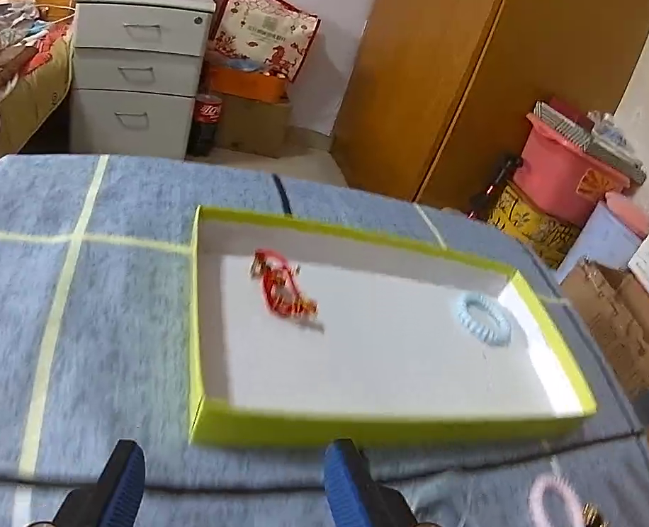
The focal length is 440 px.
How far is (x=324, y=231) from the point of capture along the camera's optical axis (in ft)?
0.984

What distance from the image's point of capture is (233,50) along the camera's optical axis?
4.606 ft

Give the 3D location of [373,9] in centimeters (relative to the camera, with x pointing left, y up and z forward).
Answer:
(-24.4, 101.2, 152.4)

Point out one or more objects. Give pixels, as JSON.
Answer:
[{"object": "light blue coil band", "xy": [482, 318]}, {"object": "red cord bracelet", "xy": [283, 293]}]

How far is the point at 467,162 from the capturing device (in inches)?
44.65

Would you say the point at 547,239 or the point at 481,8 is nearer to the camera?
the point at 481,8

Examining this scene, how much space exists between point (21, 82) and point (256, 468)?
1031mm

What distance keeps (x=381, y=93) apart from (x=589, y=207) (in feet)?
2.501

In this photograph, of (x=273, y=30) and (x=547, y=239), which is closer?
(x=547, y=239)

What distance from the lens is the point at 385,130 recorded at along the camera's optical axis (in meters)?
1.377

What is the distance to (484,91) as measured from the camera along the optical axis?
39.73 inches

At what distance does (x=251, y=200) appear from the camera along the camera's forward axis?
0.349m

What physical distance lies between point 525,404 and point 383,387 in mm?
122

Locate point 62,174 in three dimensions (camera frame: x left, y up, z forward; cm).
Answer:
(20.3, 8.0, 30.0)

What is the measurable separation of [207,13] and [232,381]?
3.811 feet

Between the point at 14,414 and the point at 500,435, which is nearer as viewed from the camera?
the point at 14,414

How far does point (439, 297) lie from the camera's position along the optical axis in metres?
0.336

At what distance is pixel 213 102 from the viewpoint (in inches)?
54.71
